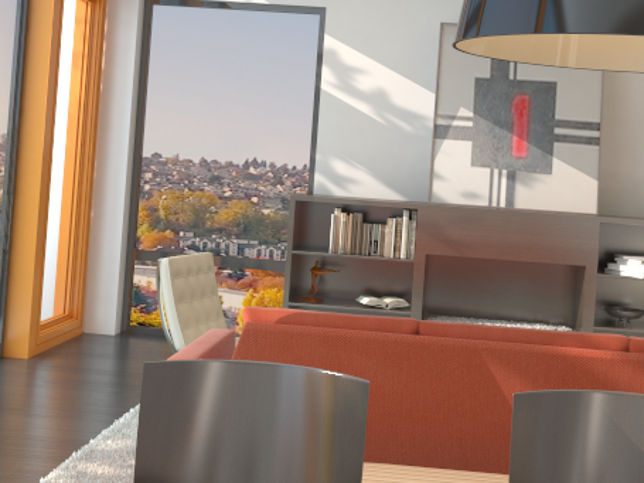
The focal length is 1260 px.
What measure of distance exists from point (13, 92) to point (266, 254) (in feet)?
7.97

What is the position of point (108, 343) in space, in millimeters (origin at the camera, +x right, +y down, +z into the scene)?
(-1534, 725, 9117)

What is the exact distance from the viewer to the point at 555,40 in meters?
2.14

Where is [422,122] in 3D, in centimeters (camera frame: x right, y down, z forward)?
(75, -89, 936)

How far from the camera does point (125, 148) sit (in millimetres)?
9444

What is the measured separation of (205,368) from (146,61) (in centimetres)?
713

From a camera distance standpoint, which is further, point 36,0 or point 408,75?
point 408,75

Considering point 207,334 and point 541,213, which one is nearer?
point 207,334

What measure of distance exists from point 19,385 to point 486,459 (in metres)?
3.56

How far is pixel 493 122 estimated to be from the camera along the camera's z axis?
29.7 ft

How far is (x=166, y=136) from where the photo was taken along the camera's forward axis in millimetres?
9619

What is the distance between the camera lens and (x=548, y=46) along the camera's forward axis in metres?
2.14

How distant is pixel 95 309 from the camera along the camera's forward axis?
954 cm

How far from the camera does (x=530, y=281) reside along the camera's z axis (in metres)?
8.68

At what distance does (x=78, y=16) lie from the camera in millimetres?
9021

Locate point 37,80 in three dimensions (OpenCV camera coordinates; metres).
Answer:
(-1.86, -1.05, 8.15)

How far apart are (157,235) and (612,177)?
11.3 feet

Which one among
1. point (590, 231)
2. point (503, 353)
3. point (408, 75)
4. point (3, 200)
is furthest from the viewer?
point (408, 75)

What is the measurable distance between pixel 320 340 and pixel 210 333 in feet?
3.22

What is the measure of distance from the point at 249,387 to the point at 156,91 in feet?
23.3

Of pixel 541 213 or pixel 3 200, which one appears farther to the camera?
pixel 541 213

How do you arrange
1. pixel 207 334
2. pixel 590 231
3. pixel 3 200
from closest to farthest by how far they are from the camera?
pixel 207 334 → pixel 3 200 → pixel 590 231

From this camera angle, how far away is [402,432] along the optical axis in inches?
184
